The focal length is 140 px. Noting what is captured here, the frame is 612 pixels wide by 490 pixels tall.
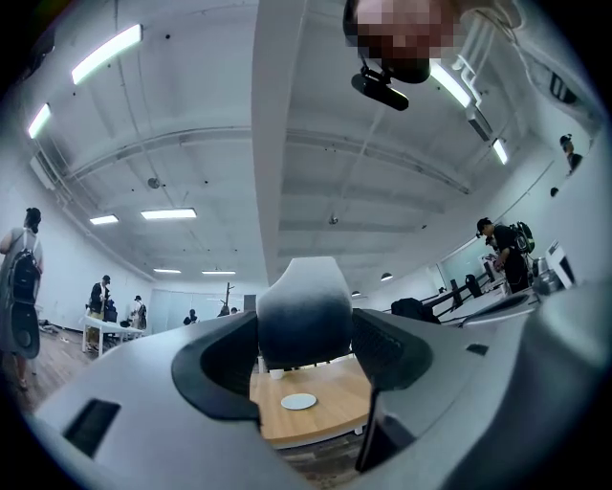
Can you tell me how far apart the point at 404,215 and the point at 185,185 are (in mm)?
6265

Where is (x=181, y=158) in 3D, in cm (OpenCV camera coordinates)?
(-232.4, -158.5, 195.9)

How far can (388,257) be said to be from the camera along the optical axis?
698.9cm

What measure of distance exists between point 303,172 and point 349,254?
443.0 centimetres

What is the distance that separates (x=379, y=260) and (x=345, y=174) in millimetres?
5925

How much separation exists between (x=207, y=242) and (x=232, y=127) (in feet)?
12.970

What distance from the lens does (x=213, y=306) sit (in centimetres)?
503.6

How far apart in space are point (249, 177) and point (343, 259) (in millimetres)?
5282

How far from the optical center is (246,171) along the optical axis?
256.6 cm

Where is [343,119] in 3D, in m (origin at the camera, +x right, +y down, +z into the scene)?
(0.550, -1.817, 1.696)

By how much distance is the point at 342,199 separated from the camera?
345.5cm

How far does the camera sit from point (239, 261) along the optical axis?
18.872 feet

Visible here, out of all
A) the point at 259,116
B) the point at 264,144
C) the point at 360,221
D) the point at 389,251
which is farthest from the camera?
the point at 389,251

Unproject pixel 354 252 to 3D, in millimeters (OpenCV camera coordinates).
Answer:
(2113, 388, 6157)

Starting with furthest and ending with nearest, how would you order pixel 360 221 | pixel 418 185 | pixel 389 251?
pixel 389 251 > pixel 360 221 > pixel 418 185

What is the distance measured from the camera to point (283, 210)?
3.631 metres

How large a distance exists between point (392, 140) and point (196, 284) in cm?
785.1

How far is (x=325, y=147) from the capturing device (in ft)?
6.740

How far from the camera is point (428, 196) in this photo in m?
3.571

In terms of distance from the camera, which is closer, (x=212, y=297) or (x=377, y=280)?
(x=212, y=297)

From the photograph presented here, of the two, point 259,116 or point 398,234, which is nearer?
point 259,116

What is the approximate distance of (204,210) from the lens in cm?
318.4
